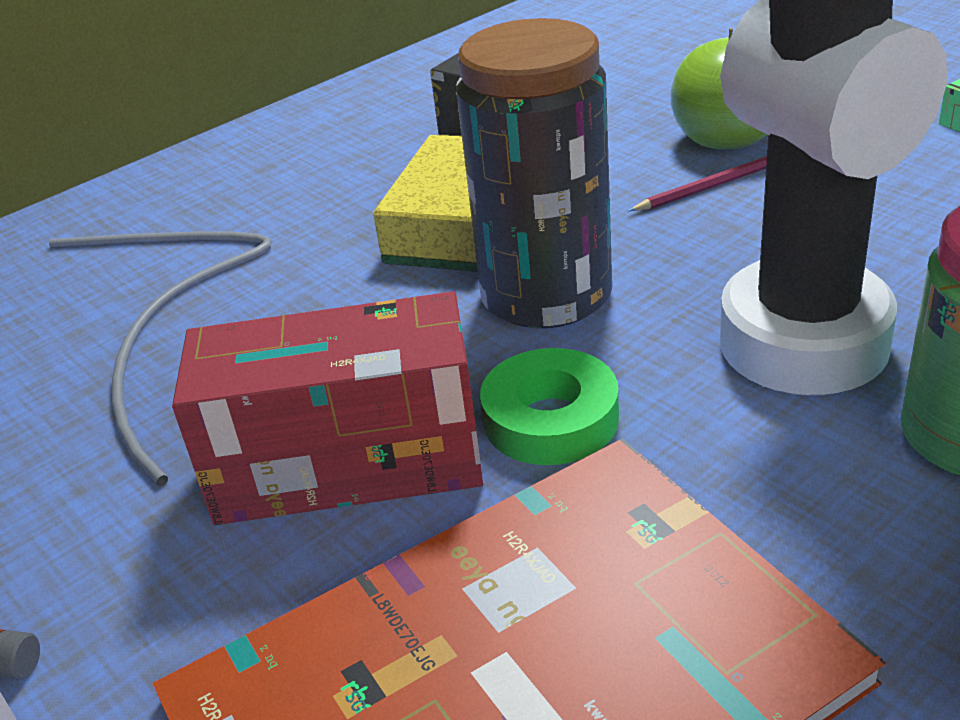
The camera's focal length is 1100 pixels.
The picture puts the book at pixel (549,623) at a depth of 44cm.
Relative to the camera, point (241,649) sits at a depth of 44cm.
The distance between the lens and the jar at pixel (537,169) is 55cm.
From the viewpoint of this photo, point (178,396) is 48cm away.
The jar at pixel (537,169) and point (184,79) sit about 41cm from each other.
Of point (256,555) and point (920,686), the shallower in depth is point (920,686).
